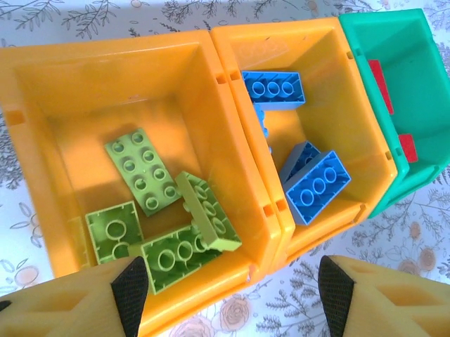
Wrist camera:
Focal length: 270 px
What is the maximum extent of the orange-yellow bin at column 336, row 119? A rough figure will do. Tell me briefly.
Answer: Measured along its longest side, the orange-yellow bin at column 336, row 119 is about 18 cm.
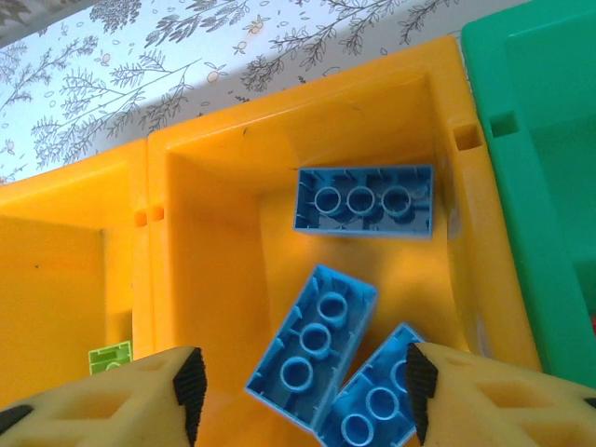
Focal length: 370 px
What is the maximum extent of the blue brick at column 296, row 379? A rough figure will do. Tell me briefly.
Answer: Measured along its longest side, the blue brick at column 296, row 379 is about 6 cm.
